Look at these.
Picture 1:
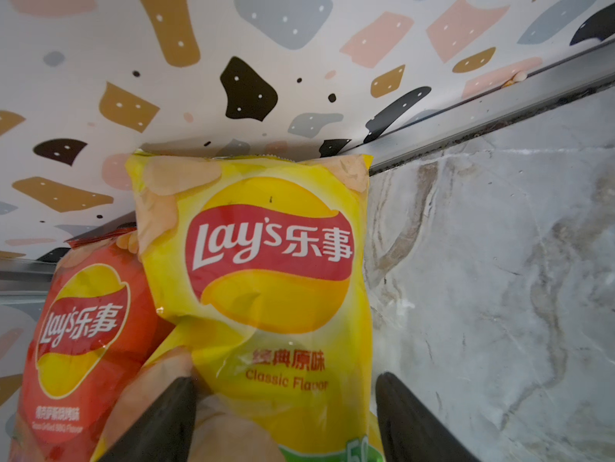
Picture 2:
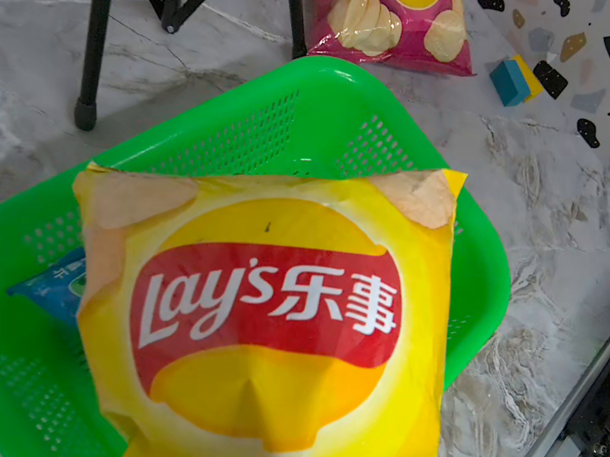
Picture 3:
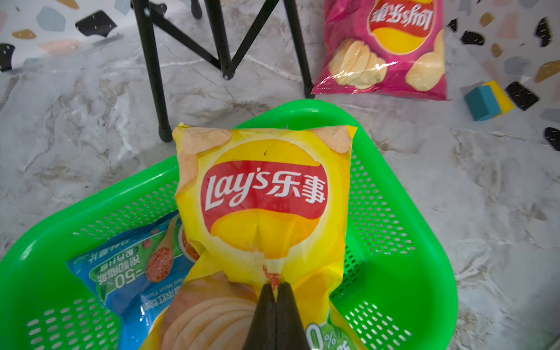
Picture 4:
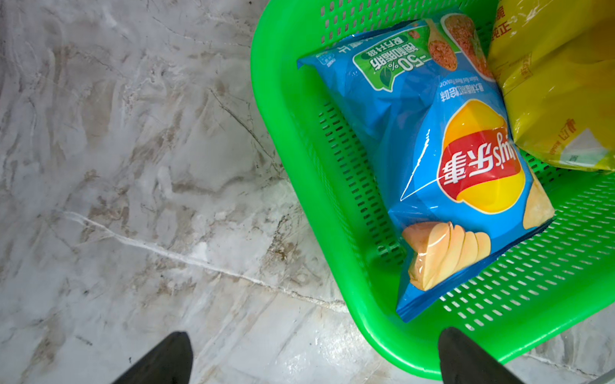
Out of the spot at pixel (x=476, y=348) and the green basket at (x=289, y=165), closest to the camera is the spot at pixel (x=476, y=348).
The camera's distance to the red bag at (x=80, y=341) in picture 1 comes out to 0.147 m.
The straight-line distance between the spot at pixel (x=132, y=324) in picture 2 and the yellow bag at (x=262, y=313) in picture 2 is 0.037 m.
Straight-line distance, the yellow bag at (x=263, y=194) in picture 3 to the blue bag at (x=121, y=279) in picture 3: 0.166 m.
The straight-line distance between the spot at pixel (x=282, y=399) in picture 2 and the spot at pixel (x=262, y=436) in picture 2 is 0.008 m.
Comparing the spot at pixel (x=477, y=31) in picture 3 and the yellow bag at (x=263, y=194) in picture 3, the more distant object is the spot at pixel (x=477, y=31) in picture 3.
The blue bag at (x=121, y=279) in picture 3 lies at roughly 0.175 m from the camera.
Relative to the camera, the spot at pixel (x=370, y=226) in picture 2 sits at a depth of 0.124 m.
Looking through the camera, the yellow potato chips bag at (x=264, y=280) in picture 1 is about 0.102 m away.
